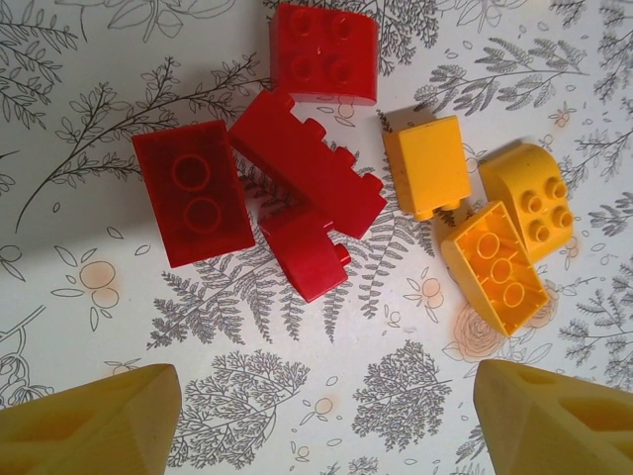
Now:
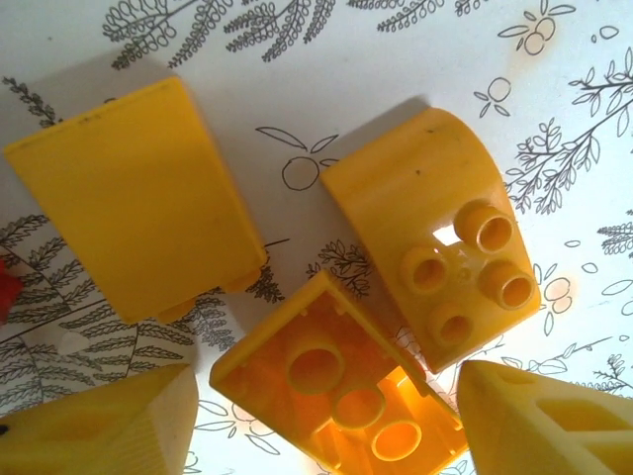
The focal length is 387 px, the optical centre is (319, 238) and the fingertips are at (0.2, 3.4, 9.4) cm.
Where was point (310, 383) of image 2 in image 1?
[485, 252]
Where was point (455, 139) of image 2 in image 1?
[540, 153]
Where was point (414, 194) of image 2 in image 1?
[527, 173]
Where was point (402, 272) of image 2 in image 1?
[524, 203]
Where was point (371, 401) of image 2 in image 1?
[506, 268]
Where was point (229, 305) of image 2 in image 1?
[433, 225]
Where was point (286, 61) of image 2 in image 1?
[472, 117]
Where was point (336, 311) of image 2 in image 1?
[501, 215]
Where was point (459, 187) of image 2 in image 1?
[545, 171]
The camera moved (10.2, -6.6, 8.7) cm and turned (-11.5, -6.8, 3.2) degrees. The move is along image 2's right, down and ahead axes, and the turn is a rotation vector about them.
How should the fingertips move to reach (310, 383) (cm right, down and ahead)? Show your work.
Match in image 1: (485, 252)
Lens distortion: small
Without the rotation = (485, 252) rotated by (11.5, 6.8, -3.2) degrees = (544, 161)
Shift in x = 544 - 310 = 234 px
Pixels from centre = 544 - 319 = 225 px
Depth = (focal length * move right - pixels from centre * move ahead) / shift = (387 * 10.2 - 225 * 8.7) / 234 = (3947.4 - 1957.5) / 234 = 1989.9 / 234 = 8.5 cm
Right of the camera = (x - centre x) * depth / focal length = (310 - 319) * 8.5 / 387 = -0.2 cm
Down from the camera = (y - centre y) * depth / focal length = (383 - 238) * 8.5 / 387 = 3.2 cm
From the fingertips = (right, down, depth) - fingertips = (-0.2, 3.2, 8.5) - (0.2, 3.4, 9.4) = (-0.4, -0.2, -0.9) cm
Would closing now pinch that exact spot? yes
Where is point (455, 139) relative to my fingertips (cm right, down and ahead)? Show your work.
Match in image 1: (540, 153)
Lens distortion: small
Without the rotation = (540, 153) rotated by (11.5, 6.8, -3.2) degrees = (618, 39)
Shift in x = 618 - 455 = 163 px
Pixels from centre = 618 - 319 = 299 px
Depth = (focal length * move right - pixels from centre * move ahead) / shift = (387 * 10.2 - 299 * 8.7) / 163 = (3947.4 - 2601.3) / 163 = 1346.1 / 163 = 8.3 cm
Right of the camera = (x - centre x) * depth / focal length = (455 - 319) * 8.3 / 387 = 2.9 cm
Down from the camera = (y - centre y) * depth / focal length = (139 - 238) * 8.3 / 387 = -2.1 cm
From the fingertips = (right, down, depth) - fingertips = (2.9, -2.1, 8.3) - (0.2, 3.4, 9.4) = (2.7, -5.5, -1.1) cm
Would closing now pinch that exact spot? no
